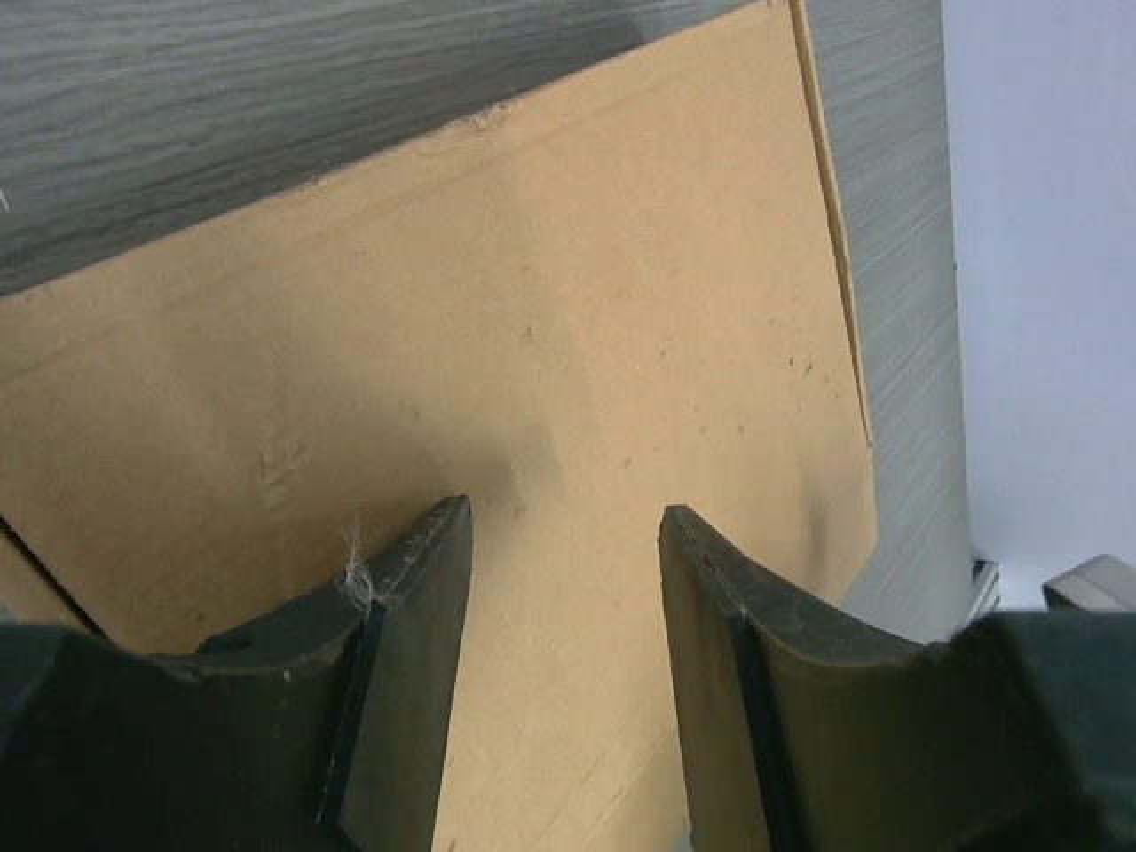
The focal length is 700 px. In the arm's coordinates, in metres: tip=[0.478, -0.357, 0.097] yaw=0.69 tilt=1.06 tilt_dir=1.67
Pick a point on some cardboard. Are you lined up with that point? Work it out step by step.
Cardboard: at (565, 309)
Spot straight below the gripper: (505, 497)
Offset right in the image: about 0.016 m
Offset up in the image: about 0.044 m
Image right, in the arm's axes = (cos(yaw), sin(yaw)) = (cos(0.69), sin(0.69)) = (0.771, 0.637)
Image up, in the arm's axes = (-sin(yaw), cos(yaw)) = (-0.637, 0.771)
Move = offset right * image right + offset up * image up = 0.016 * (0.771, 0.637) + 0.044 * (-0.637, 0.771) = (-0.016, 0.044) m
Target = tip + move = (0.478, -0.357) + (-0.016, 0.044) = (0.462, -0.313) m
Distance to move = sqrt((-0.016)^2 + 0.044^2) = 0.047 m
Lined up (within 0.02 m)? 0.047 >= 0.02, so no
